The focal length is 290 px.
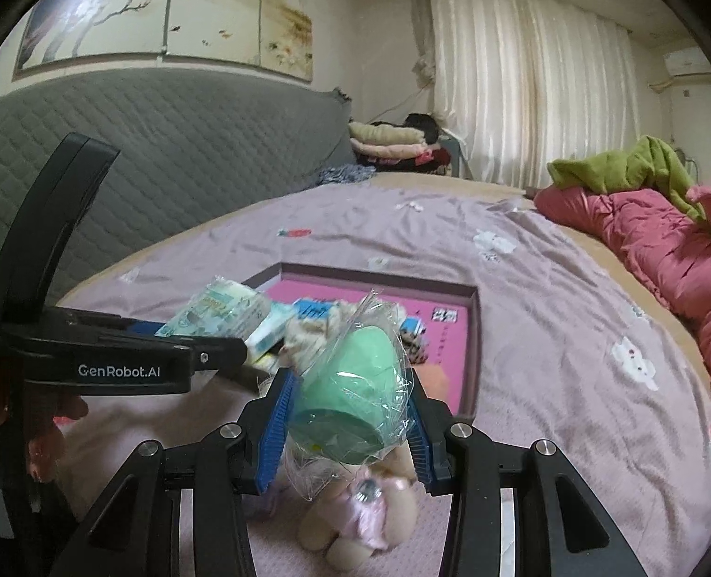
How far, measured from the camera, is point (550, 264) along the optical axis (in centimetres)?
47.7

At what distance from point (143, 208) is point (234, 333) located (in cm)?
68.9

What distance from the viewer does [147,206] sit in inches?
23.74

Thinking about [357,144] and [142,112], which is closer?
[142,112]

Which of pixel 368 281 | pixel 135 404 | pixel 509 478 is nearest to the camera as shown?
pixel 509 478

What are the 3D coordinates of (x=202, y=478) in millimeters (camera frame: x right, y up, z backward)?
(-37, -45, -51)

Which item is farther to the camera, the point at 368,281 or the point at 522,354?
the point at 368,281

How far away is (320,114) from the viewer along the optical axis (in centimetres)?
141.3

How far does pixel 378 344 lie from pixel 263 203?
3.043 ft

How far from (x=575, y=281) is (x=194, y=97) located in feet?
3.70

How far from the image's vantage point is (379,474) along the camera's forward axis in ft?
0.49

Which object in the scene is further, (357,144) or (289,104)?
(357,144)

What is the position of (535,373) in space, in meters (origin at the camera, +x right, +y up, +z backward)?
(0.182, -0.083, -0.242)

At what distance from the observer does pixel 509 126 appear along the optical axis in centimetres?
209.7

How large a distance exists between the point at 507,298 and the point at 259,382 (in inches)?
13.15

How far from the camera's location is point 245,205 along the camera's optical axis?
968mm

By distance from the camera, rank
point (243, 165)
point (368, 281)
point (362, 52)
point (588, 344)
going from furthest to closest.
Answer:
point (362, 52), point (243, 165), point (368, 281), point (588, 344)

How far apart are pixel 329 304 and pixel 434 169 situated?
1792 millimetres

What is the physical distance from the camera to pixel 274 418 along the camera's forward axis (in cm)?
8.1

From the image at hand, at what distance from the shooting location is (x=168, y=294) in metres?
0.40

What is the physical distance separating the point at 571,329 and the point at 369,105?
9.359 ft

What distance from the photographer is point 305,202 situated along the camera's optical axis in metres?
0.86

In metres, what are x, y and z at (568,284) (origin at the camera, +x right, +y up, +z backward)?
(0.371, 0.011, -0.404)
